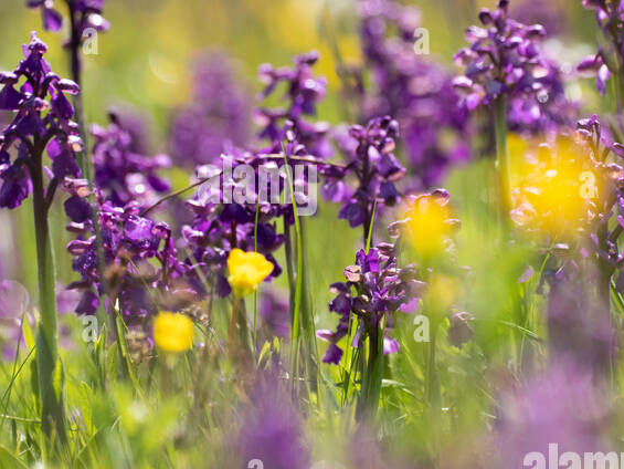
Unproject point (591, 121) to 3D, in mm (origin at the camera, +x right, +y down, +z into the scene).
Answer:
(596, -242, 2742)

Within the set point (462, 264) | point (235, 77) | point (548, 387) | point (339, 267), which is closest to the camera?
point (548, 387)

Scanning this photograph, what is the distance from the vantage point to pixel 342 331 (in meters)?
2.91

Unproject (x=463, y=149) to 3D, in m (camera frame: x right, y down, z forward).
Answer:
(0.50, -0.28, 4.19)

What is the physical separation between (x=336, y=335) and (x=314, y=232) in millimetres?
1369

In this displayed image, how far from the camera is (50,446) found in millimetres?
2725

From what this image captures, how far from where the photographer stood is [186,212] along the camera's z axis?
13.0 feet

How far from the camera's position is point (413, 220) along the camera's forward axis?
272 centimetres

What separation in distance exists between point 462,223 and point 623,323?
91 centimetres

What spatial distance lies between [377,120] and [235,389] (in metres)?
0.73

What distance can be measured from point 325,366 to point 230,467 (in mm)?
718

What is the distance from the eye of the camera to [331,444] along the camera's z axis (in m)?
2.29

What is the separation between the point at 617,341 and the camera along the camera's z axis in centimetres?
282

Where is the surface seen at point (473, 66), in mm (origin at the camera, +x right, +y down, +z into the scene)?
(398, -414, 3162)

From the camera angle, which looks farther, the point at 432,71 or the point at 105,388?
the point at 432,71

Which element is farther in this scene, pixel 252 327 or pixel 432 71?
pixel 432 71

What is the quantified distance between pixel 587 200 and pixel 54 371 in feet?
3.94

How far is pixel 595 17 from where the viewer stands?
3.06m

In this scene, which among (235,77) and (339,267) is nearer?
(339,267)

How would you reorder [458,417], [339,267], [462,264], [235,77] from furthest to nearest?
[235,77]
[339,267]
[462,264]
[458,417]

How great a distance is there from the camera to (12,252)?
4156 mm

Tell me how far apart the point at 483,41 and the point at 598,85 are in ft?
1.14

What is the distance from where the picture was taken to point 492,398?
269 cm
